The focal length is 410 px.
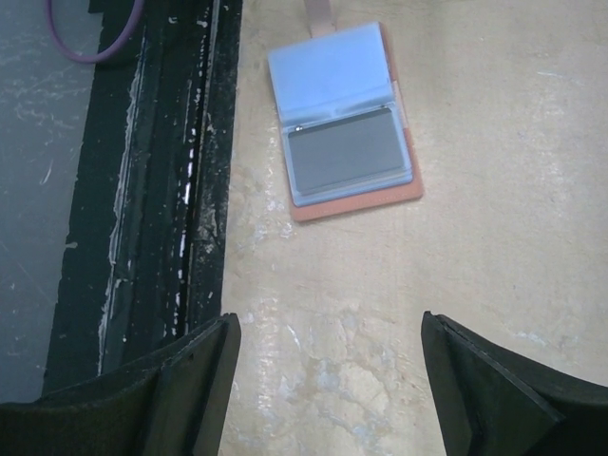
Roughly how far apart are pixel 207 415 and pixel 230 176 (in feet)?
0.886

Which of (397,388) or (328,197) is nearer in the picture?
(397,388)

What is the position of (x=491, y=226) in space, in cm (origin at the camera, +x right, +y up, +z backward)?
(14.1, 0.1, -30.0)

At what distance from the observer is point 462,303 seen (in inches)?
11.57

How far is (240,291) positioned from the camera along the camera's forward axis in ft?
1.109

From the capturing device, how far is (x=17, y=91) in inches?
16.91

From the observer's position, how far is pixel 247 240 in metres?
0.346

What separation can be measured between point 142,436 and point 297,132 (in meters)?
0.290

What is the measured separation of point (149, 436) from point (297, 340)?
245 mm

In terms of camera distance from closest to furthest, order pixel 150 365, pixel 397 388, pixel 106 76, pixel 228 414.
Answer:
1. pixel 150 365
2. pixel 397 388
3. pixel 228 414
4. pixel 106 76

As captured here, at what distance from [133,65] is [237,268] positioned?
224 millimetres

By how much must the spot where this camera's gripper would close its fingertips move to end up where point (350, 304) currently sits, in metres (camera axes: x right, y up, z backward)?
(0.026, -0.021, -0.168)

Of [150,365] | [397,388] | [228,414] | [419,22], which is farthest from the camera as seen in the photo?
[419,22]

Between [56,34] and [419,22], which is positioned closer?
[419,22]

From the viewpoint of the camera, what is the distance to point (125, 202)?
0.374 meters

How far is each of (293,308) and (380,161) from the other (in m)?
0.134

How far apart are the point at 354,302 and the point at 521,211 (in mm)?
143

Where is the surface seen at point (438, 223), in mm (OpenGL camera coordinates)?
(103, 3, -310)

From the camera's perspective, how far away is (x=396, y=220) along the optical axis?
0.319 meters

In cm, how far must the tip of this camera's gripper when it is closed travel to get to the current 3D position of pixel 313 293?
17.8

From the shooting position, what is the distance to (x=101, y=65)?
412 mm

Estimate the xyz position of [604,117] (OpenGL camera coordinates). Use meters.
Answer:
(0.229, 0.085, -0.295)

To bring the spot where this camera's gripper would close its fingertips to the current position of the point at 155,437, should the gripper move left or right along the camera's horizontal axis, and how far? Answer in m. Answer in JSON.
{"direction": "left", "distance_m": 0.038}

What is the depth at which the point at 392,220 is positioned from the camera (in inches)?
12.57

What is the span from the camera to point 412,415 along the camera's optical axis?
0.286 meters

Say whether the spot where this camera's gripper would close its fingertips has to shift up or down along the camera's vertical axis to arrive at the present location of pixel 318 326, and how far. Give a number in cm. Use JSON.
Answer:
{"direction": "down", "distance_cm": 3.8}

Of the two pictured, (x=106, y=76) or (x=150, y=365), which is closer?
(x=150, y=365)
